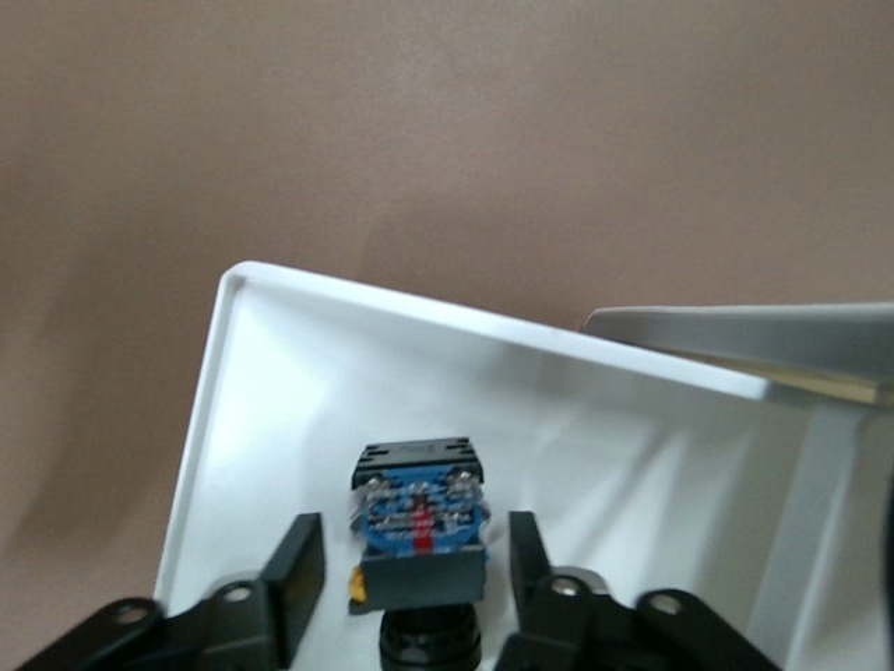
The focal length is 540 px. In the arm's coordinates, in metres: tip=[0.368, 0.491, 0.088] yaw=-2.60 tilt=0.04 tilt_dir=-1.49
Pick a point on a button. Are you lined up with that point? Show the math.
Button: pixel (419, 524)
Going straight down, the gripper lands at: (414, 534)
Offset right in the picture ≈ 0.002 m
Offset up in the picture ≈ 0.011 m
Picture right, in the arm's axes = (cos(yaw), sin(yaw)) = (cos(-2.60), sin(-2.60)) = (-0.857, -0.516)
Picture up, in the arm's axes = (-sin(yaw), cos(yaw)) = (0.516, -0.857)
Move = offset right × picture right + offset up × picture up = 0.002 × (-0.857, -0.516) + 0.011 × (0.516, -0.857) = (0.004, -0.010) m
Goal = tip + move = (0.368, 0.491) + (0.004, -0.010) = (0.372, 0.481) m
Distance to move = √(0.004² + (-0.010)²) = 0.011 m
Lined up (within 0.02 m)? 0.011 < 0.02, so yes
